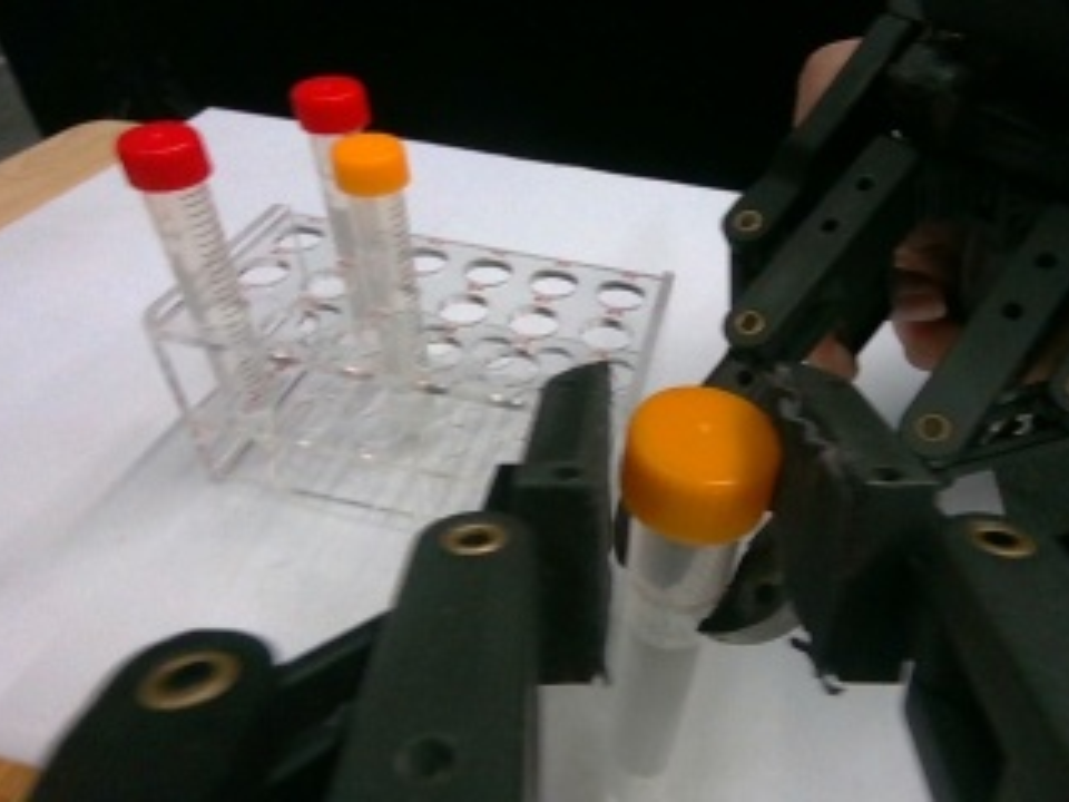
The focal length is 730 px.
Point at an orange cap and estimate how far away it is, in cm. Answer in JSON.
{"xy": [699, 442], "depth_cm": 9.1}
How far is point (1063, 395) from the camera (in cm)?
11.0
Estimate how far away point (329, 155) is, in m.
0.225
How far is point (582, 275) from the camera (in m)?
0.259
